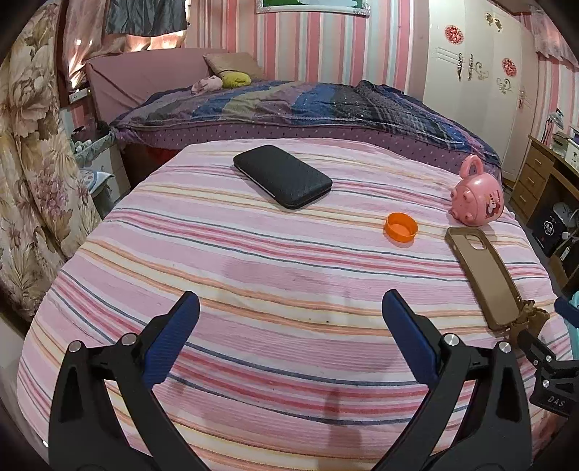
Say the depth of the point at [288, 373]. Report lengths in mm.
130 millimetres.
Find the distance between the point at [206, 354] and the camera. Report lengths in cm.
13.7 centimetres.
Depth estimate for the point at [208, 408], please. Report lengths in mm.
105 millimetres.
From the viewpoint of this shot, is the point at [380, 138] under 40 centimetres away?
No.
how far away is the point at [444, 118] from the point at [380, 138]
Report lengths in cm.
66.1 centimetres.
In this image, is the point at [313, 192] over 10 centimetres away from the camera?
Yes.
